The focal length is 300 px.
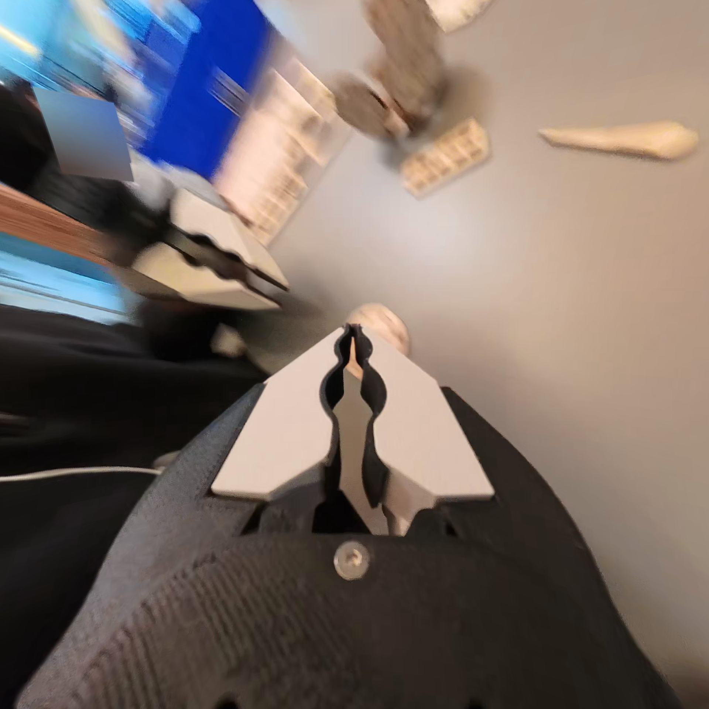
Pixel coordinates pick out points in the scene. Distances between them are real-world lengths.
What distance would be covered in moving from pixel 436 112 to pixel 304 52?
29.3 cm

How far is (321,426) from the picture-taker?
0.08m

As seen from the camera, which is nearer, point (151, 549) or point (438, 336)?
point (151, 549)

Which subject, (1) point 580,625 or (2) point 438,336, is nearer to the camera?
(1) point 580,625

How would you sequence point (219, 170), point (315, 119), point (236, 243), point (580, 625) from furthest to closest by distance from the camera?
point (219, 170) > point (315, 119) > point (236, 243) > point (580, 625)

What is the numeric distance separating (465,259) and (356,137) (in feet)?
0.60

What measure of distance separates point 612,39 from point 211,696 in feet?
0.91

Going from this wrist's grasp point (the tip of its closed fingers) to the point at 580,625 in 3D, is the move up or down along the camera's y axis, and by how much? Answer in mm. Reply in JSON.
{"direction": "down", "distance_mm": 54}

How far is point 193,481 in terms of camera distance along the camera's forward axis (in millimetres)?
66

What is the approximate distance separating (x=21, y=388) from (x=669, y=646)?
0.36 metres

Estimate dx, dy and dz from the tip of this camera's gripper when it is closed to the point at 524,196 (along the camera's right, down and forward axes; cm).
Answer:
(9.4, -7.3, 1.1)

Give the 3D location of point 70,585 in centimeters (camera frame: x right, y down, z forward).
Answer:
(-14.2, 11.6, 14.9)

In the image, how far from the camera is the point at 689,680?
0.319 feet

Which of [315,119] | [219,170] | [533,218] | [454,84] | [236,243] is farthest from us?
[219,170]

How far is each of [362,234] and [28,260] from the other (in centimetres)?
600.1

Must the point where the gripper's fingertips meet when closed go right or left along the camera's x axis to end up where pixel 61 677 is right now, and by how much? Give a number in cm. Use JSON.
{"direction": "left", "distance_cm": 4.0}

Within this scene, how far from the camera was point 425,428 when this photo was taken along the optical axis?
0.08 meters

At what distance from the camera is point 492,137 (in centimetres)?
18.4

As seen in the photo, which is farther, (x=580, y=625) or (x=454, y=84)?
(x=454, y=84)

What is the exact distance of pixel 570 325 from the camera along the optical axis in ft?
0.45

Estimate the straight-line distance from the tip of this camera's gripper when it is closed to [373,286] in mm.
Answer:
80

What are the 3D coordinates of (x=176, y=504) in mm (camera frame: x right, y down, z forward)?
(-37, 31, 62)

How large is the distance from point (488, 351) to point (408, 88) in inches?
7.47

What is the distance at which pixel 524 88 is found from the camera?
0.580 ft

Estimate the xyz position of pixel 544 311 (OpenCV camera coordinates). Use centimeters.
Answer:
(9.3, -2.1, 14.6)

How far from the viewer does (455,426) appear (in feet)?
0.26

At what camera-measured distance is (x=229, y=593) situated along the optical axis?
0.05m
